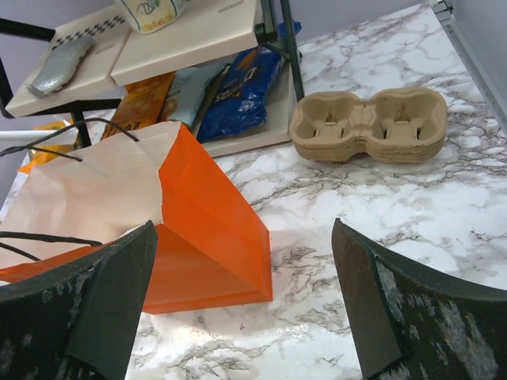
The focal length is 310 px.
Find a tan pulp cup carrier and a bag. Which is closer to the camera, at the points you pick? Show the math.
Tan pulp cup carrier: at (398, 126), depth ≈ 47.2 cm
Bag: at (122, 182), depth ≈ 38.4 cm
Depths: 38.4 < 47.2
Answer: bag
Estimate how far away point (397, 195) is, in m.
0.46
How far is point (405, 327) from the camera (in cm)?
7.8
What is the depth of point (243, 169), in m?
0.59
